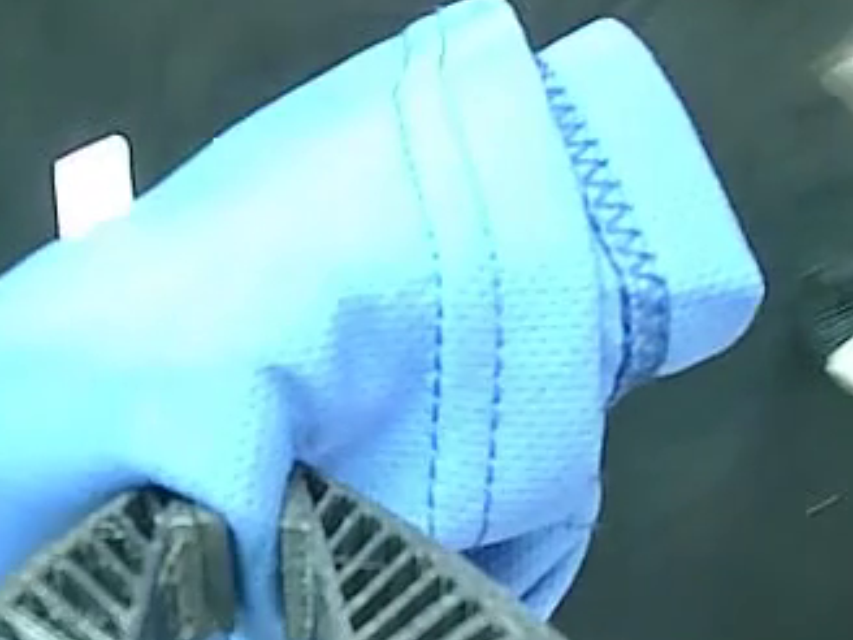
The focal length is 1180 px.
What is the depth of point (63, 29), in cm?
32.9
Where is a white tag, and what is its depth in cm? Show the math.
Position in the image: (94, 188)
Opposite edges: (56, 190), (131, 183)
Size in pixels = √((131 − 56)² + (190 − 183)²) = 75 px
Physical size ≈ 2.1 cm
Distance = focal length × physical size ÷ size in pixels = 1180 × 2.1 ÷ 75 = 33.0 cm
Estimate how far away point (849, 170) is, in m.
0.311
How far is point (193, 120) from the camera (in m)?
0.324
